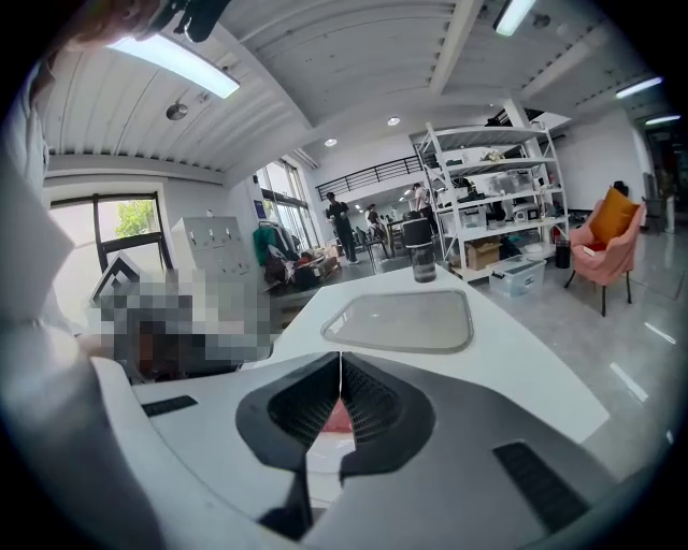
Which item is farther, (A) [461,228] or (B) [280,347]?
(A) [461,228]

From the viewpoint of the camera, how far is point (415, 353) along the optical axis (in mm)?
270

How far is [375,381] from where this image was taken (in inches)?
2.88

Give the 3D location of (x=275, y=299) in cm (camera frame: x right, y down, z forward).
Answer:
(-126.9, 50.4, 292.7)

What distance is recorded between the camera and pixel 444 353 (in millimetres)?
242

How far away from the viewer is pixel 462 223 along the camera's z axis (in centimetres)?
158.6

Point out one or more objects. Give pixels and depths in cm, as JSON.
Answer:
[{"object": "tray", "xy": [401, 320], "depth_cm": 38.4}, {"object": "meat", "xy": [337, 416], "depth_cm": 17.5}]

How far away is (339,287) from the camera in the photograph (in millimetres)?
826

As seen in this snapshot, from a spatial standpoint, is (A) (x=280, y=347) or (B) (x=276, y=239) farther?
(B) (x=276, y=239)

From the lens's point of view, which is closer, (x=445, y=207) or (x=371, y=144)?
(x=445, y=207)

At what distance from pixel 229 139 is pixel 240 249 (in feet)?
5.557

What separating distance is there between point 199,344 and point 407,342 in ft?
1.089

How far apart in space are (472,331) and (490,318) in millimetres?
73

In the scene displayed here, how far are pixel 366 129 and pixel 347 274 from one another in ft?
19.162

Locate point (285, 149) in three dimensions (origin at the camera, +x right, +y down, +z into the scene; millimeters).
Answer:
(-933, -2003, 2196)

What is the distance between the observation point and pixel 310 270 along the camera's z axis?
118.61 inches

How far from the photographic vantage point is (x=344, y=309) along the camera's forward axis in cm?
53.3

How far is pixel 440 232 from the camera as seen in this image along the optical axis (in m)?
2.089
